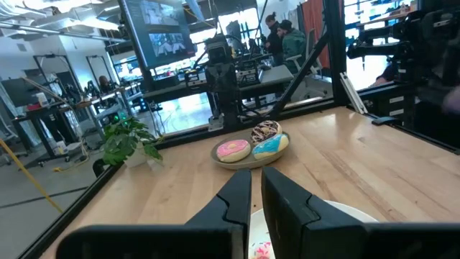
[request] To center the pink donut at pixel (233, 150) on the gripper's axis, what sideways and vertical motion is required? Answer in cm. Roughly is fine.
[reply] 1 to the left and 16 down
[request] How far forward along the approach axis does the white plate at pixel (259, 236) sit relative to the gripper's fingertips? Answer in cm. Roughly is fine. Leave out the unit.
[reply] 16
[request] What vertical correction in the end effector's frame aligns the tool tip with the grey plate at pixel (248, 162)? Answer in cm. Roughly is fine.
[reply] 17 down
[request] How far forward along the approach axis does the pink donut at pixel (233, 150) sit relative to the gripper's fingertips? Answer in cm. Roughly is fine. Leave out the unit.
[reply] 38
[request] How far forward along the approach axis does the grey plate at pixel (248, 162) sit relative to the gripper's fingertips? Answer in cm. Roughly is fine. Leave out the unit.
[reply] 34
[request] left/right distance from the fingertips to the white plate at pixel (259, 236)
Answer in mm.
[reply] 28 to the right
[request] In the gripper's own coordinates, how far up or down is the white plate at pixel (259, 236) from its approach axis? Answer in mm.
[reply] 188 down
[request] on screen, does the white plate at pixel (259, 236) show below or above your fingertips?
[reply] below
